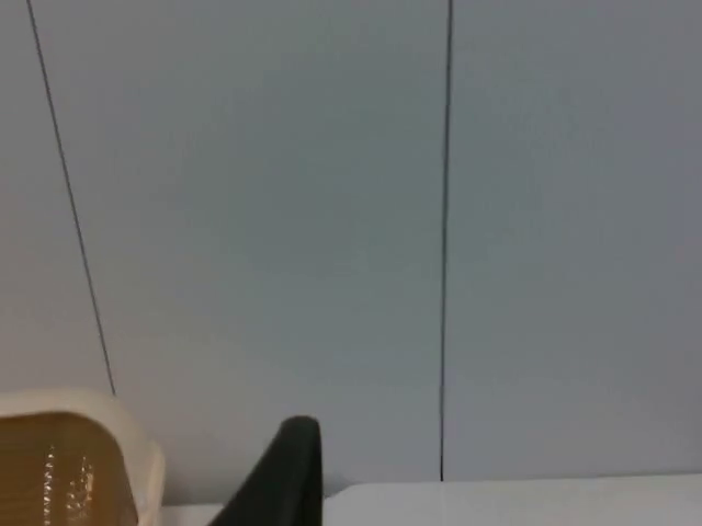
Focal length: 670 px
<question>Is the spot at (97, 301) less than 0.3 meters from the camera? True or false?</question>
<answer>False.</answer>
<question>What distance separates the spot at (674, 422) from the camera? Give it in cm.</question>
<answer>80.7</answer>
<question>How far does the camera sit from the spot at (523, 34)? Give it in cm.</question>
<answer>61.1</answer>
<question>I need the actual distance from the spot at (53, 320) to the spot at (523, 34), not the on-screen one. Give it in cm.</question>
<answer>58.9</answer>
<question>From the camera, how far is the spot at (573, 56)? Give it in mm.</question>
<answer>618</answer>
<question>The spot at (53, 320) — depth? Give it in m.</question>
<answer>0.775</answer>
